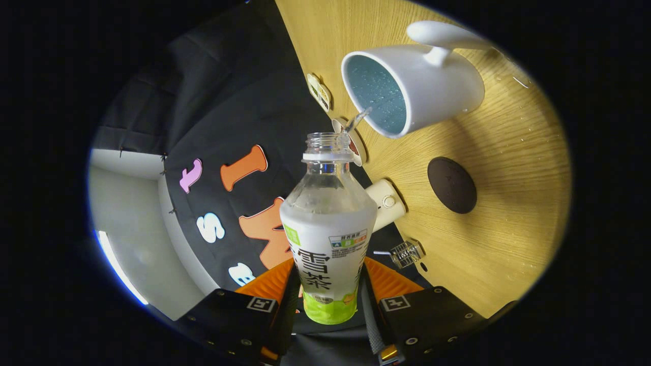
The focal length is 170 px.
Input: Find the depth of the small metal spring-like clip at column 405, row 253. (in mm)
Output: 462 mm
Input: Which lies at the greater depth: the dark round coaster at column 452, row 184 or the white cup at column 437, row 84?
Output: the dark round coaster
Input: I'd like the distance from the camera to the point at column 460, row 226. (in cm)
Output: 20.9 cm
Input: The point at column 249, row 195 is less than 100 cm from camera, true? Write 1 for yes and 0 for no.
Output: 1
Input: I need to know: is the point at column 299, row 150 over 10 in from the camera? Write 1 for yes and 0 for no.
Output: 1
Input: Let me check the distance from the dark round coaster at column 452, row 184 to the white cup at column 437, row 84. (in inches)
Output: 7.1 in
